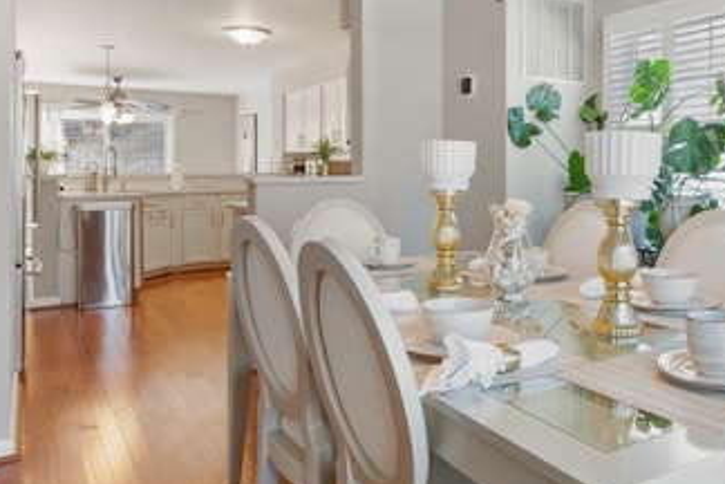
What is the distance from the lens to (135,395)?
3.54 metres

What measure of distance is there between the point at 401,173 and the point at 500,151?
74 centimetres

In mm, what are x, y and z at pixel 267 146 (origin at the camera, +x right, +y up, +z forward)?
(-1311, 1422, 9545)

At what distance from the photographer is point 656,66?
3.03 meters

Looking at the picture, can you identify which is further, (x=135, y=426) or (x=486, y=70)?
(x=486, y=70)

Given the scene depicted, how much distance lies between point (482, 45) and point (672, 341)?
111 inches

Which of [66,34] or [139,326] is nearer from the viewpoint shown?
[139,326]

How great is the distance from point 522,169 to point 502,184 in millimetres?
165

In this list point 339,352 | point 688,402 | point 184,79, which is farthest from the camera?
point 184,79

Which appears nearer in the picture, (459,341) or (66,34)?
(459,341)

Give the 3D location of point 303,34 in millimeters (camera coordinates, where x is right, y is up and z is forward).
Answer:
(-540, 2013, 6144)

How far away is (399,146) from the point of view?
4.16 m

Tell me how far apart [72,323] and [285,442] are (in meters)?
3.88

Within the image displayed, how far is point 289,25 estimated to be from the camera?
5762mm

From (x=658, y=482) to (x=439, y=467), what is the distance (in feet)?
2.34

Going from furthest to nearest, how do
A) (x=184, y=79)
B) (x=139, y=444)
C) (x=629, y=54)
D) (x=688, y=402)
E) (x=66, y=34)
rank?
1. (x=184, y=79)
2. (x=66, y=34)
3. (x=629, y=54)
4. (x=139, y=444)
5. (x=688, y=402)

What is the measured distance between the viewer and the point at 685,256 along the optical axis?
6.28 feet

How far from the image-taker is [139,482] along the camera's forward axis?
2571 millimetres

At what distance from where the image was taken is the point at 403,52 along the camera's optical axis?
413 centimetres

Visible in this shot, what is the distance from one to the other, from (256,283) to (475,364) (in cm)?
79

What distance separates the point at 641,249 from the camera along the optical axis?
3.28 metres

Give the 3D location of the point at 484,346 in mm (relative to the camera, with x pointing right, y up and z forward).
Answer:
(230, -188, 1174)
